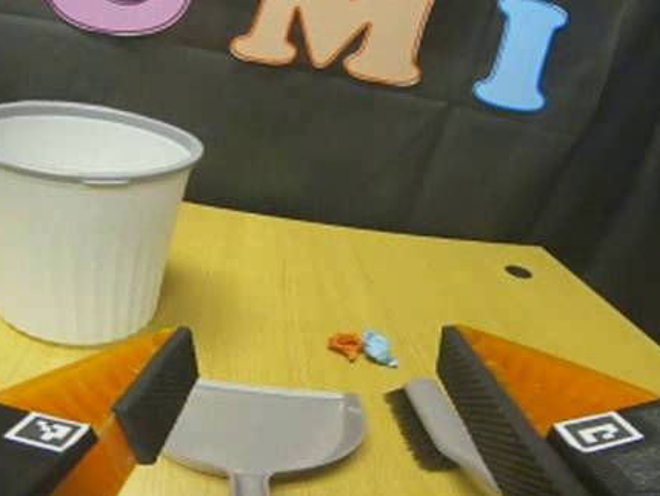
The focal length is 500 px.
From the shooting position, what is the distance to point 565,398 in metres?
0.100

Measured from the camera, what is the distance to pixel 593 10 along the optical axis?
0.697 meters

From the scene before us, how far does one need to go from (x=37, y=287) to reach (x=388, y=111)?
0.609m

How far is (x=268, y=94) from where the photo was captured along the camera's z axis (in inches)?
28.99

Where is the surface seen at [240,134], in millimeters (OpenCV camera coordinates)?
(-146, -205, 762)

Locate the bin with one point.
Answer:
(76, 217)

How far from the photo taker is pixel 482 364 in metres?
0.124

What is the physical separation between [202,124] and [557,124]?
0.624m

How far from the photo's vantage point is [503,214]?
0.853 m

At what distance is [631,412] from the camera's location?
0.078 metres

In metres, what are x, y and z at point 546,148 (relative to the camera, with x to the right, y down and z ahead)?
(0.392, -0.186, 0.798)

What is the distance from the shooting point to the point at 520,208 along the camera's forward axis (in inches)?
33.40

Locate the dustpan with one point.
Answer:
(263, 433)

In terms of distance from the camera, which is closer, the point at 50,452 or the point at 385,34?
the point at 50,452

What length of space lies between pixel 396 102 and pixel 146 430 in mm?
739

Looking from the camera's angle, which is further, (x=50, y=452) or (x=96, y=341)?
(x=96, y=341)

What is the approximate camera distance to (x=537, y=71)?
2.448 feet

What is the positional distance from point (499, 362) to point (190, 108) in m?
0.729
